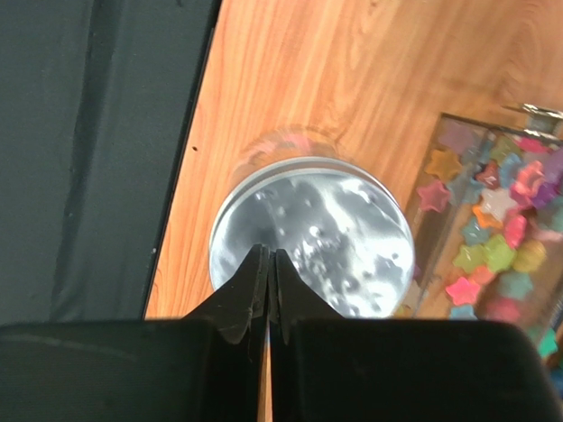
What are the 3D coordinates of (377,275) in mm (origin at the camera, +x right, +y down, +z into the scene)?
(39, 26, 159)

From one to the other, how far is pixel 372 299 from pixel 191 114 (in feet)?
0.506

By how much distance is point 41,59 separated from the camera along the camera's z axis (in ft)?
0.703

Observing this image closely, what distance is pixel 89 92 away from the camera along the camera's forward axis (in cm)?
22.3

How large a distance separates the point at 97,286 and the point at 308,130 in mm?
180

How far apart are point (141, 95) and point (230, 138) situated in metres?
0.058

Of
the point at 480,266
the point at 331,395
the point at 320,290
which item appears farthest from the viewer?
the point at 480,266

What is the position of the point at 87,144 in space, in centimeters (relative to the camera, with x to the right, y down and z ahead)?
(-11.9, -4.1, 23.3)

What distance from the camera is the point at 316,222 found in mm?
152

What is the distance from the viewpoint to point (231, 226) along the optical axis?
14.9 cm

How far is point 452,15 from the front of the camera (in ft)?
0.732

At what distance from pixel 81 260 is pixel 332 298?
7.32 inches

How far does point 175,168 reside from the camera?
247 millimetres

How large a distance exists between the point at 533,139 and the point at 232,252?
193 millimetres

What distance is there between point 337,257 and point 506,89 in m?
0.170

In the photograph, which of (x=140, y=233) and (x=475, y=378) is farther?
(x=140, y=233)

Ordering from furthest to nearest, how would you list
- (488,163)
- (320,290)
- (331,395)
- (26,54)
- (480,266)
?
(480,266)
(488,163)
(26,54)
(320,290)
(331,395)

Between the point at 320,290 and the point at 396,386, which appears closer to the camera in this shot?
the point at 396,386

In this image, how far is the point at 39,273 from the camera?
0.261 meters

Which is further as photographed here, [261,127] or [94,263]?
[94,263]

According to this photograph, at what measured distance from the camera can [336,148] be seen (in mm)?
247

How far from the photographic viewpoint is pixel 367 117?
241 mm

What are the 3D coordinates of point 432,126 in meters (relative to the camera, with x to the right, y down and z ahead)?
(0.095, -0.053, 0.245)
